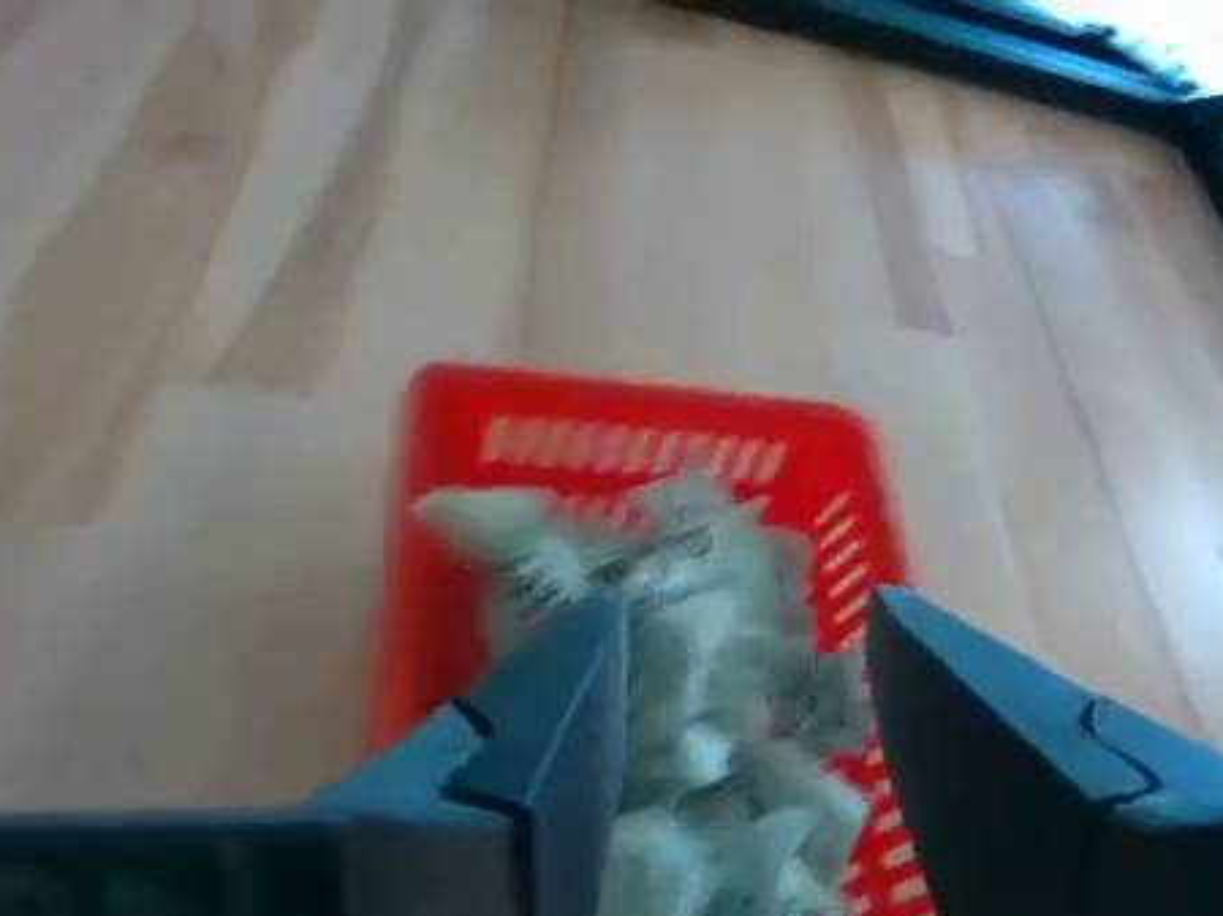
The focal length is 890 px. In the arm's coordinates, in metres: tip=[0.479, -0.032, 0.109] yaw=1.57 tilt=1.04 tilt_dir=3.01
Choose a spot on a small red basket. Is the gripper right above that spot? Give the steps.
Small red basket: pixel (582, 436)
Going straight down, the gripper lands at: (661, 809)
Offset right in the picture ~ -0.020 m
Offset up in the picture ~ 0.089 m
Picture right, in the arm's axes = (cos(yaw), sin(yaw)) = (cos(1.57), sin(1.57)) = (0.001, 1.000)
Picture up, in the arm's axes = (-sin(yaw), cos(yaw)) = (-1.000, 0.001)
Move = offset right * picture right + offset up * picture up = -0.020 * (0.001, 1.000) + 0.089 * (-1.000, 0.001) = (-0.089, -0.020) m
Target = tip + move = (0.479, -0.032) + (-0.089, -0.020) = (0.390, -0.052) m
Length of the move = sqrt((-0.089)**2 + (-0.020)**2) = 0.091 m
Lined up (within 0.02 m)? 0.091 >= 0.02, so no
